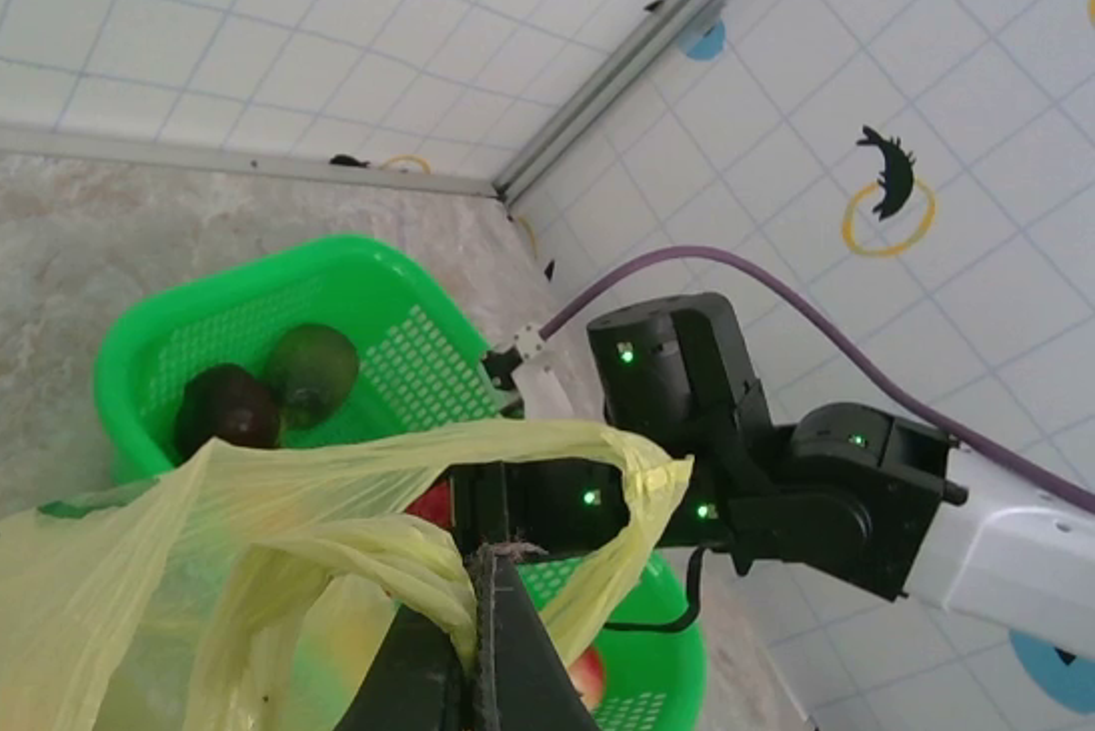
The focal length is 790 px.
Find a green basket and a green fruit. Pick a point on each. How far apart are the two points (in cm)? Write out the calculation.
Green basket: at (349, 283), depth ≈ 53.7 cm
Green fruit: at (315, 363), depth ≈ 50.1 cm
Offset across the image ≈ 5.5 cm
Depth offset = 53.7 - 50.1 = 3.6 cm
Distance = √(offset across the image² + depth offset²) = √(5.5² + 3.6²) = 6.6 cm
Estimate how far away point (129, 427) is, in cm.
35.2
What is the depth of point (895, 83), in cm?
69.3
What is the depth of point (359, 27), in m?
0.639
